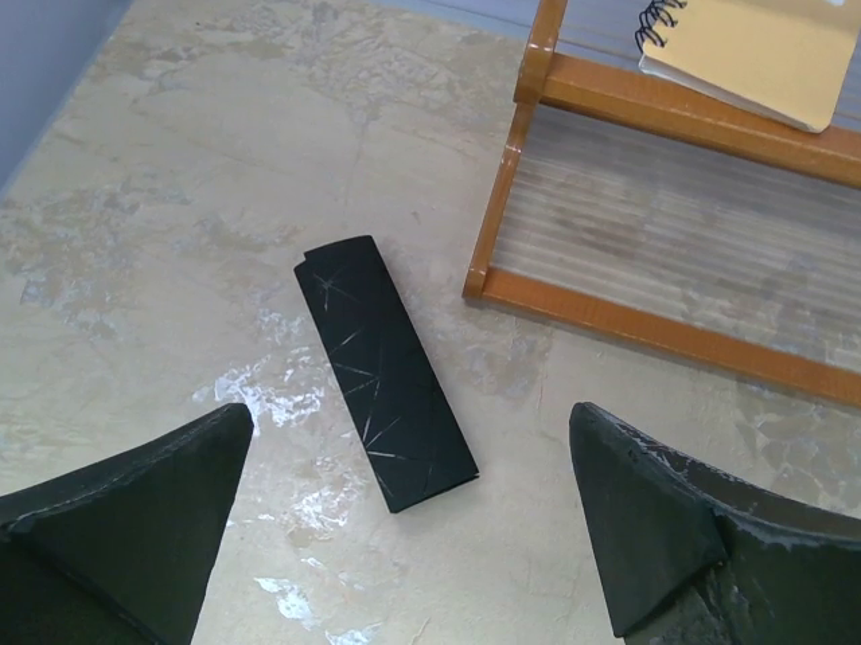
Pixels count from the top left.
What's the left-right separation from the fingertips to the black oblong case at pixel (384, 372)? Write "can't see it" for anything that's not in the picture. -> 2.1 centimeters left
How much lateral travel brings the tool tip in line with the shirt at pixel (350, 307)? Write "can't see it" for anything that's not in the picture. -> can't see it
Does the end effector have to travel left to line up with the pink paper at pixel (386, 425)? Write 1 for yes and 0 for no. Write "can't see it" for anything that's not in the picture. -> can't see it
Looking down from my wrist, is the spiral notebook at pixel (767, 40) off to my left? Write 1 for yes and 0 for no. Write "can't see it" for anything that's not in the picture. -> 0
